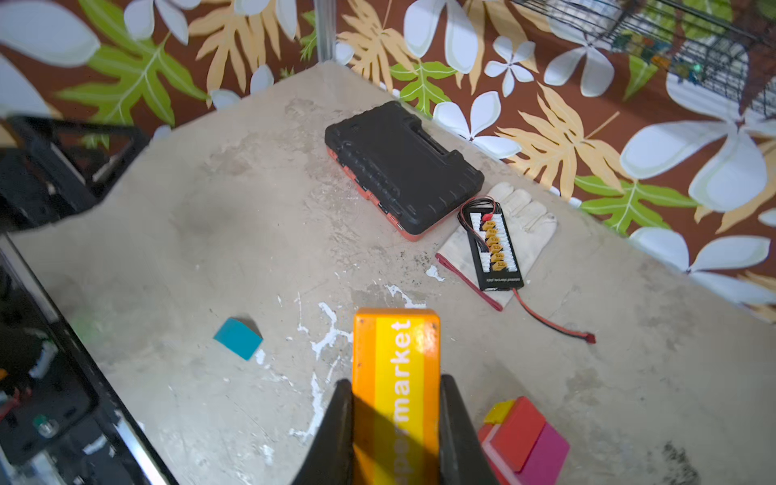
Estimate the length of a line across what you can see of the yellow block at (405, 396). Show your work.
Real size: about 2.5 cm
Opposite edges: (354, 396), (438, 397)
Apparent size = sqrt((438 - 354)^2 + (397 - 396)^2) = 84 px
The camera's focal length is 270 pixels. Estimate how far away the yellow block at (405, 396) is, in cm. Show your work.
Depth = focal length * real size / apparent size = 270 * 2.5 / 84 = 8.0 cm
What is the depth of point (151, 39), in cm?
48.1
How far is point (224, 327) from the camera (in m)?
0.357
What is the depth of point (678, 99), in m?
0.419
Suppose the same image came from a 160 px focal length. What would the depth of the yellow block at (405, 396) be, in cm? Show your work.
Depth = focal length * real size / apparent size = 160 * 2.5 / 84 = 4.8 cm
